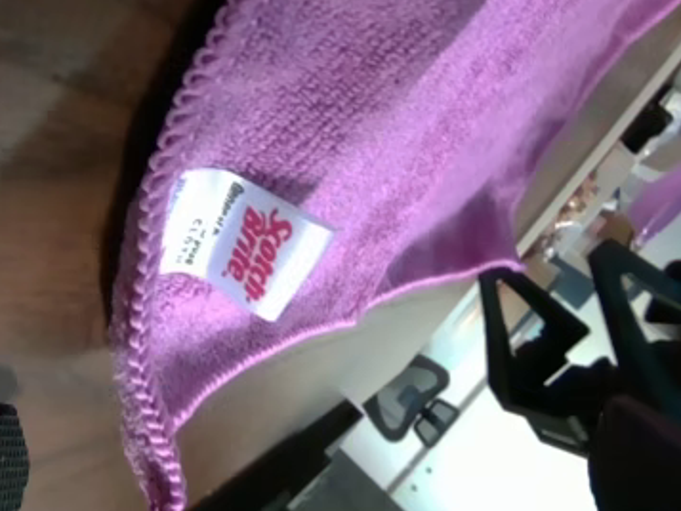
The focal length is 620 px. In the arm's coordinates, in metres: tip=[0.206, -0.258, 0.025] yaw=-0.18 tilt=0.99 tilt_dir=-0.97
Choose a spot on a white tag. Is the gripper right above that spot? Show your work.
White tag: at (243, 241)
Going straight down, the gripper lands at: (150, 289)
Offset right in the picture ≈ 0.016 m
Offset up in the picture ≈ 0.005 m
Picture right, in the arm's axes = (cos(yaw), sin(yaw)) = (cos(-0.18), sin(-0.18)) = (0.984, -0.179)
Picture up, in the arm's axes = (-sin(yaw), cos(yaw)) = (0.179, 0.984)
Move = offset right × picture right + offset up × picture up = 0.016 × (0.984, -0.179) + 0.005 × (0.179, 0.984) = (0.017, 0.002) m
Goal = tip + move = (0.206, -0.258) + (0.017, 0.002) = (0.223, -0.256) m
Distance to move = √(0.017² + 0.002²) = 0.017 m
Lined up (within 0.02 m)? 0.017 < 0.02, so yes
